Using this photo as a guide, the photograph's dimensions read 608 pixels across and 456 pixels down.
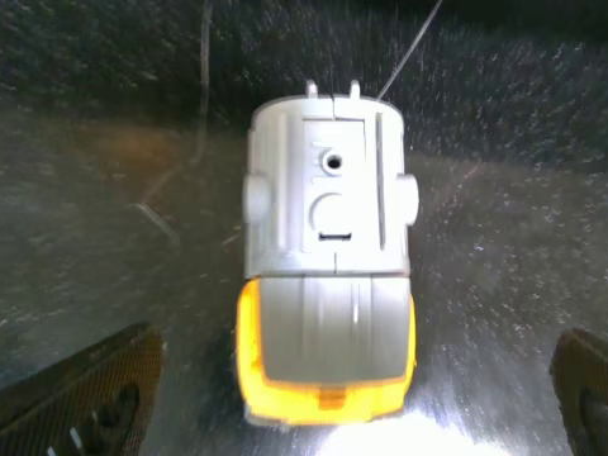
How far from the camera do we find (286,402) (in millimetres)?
114

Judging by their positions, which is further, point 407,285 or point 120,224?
point 120,224

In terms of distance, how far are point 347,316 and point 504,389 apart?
0.105 metres

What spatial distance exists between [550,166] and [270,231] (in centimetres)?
15.0

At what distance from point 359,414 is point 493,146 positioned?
0.448 feet

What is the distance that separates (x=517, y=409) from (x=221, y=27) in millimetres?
216

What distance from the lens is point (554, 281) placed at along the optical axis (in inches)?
6.81

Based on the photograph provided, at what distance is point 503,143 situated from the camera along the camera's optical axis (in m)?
0.187

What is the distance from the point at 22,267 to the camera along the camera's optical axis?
17.1 centimetres

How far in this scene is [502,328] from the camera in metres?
0.168

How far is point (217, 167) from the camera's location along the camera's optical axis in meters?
0.182

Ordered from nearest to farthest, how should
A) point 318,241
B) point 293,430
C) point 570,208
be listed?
point 318,241 → point 293,430 → point 570,208

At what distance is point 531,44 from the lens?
19.9 centimetres

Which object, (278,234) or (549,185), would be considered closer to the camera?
(278,234)

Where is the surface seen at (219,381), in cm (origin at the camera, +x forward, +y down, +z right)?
(16.2, 6.0, -3.2)

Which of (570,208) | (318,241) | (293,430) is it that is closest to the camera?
(318,241)

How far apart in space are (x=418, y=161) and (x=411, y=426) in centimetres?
11.2

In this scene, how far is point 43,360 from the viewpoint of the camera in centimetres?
16.3

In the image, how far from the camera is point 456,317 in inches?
6.67

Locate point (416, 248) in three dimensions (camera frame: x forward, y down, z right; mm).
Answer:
(176, 9, 49)

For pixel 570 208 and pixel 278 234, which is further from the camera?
pixel 570 208

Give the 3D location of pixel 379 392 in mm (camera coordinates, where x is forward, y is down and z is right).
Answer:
(113, 46, 21)

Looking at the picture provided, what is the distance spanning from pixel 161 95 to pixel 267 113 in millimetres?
99
